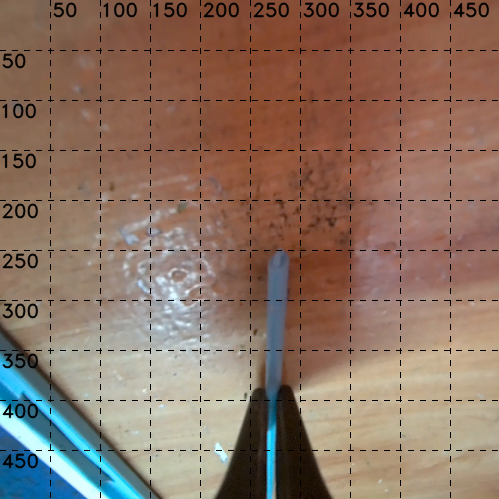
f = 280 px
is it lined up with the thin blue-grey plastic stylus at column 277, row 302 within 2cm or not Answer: Nope
